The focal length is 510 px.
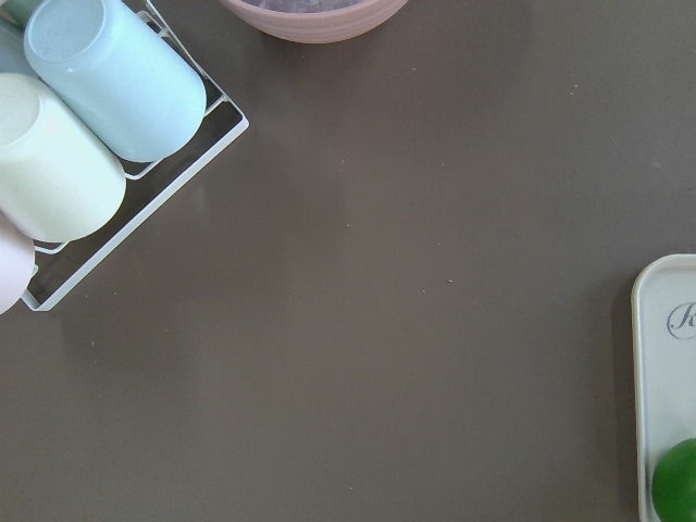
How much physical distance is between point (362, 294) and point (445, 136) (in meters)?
0.14

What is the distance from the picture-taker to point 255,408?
1.268 ft

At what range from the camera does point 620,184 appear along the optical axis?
1.273 ft

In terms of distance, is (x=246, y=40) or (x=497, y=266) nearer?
(x=497, y=266)

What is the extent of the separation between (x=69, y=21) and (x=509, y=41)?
0.31 metres

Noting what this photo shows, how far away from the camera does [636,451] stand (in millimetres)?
368

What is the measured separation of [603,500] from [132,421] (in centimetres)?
35.6

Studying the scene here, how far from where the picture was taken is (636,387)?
1.205ft

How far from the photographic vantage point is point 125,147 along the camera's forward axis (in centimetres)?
30.7

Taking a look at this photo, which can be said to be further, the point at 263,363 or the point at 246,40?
the point at 246,40

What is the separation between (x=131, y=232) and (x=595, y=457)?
393mm

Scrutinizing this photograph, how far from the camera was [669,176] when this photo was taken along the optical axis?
387mm

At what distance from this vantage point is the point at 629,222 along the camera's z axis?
1.263 ft

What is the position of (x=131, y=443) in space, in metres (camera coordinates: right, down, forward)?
(-0.167, 0.138, 0.389)

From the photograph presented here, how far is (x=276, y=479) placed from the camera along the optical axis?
14.97 inches

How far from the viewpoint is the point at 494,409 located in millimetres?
377

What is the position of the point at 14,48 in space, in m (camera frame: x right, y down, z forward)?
(-0.202, -0.131, 0.304)

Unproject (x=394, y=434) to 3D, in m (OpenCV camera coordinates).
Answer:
(0.034, 0.128, 0.379)

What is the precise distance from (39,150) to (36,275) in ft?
0.59

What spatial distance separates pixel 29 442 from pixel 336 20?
0.39 meters
